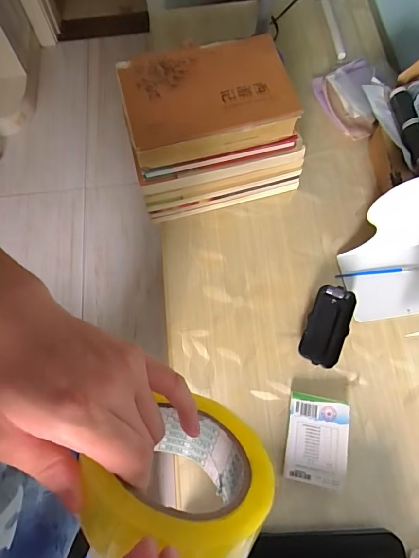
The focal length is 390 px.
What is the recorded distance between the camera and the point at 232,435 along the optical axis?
25.0cm

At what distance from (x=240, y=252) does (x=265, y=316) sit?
10.5 cm

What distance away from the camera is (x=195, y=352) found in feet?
1.747

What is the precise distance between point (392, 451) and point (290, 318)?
0.204 m

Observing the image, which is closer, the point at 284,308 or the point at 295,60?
the point at 284,308

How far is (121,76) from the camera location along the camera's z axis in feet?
1.717

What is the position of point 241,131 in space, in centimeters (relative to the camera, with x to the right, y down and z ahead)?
(4.0, -18.6, 48.9)

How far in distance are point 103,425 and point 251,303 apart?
39.2 cm

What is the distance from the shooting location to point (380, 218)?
0.486 m

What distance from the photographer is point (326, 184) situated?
637 mm

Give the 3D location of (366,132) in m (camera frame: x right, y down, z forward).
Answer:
(0.254, -0.237, 0.641)

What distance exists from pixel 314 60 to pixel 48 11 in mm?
1658

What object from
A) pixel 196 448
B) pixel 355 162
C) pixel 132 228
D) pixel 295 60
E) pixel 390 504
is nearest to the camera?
pixel 196 448

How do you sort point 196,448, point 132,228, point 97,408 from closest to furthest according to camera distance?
point 97,408 → point 196,448 → point 132,228

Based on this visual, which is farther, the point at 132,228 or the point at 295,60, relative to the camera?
the point at 132,228

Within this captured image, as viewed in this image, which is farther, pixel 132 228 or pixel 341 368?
pixel 132 228

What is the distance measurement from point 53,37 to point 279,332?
1918 millimetres

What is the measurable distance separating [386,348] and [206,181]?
337 millimetres

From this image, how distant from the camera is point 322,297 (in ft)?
1.794

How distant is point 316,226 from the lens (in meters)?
0.605

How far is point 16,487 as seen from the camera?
0.802 ft

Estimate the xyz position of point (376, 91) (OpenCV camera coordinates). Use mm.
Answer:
(218, -246, 519)

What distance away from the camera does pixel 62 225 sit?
4.307 ft
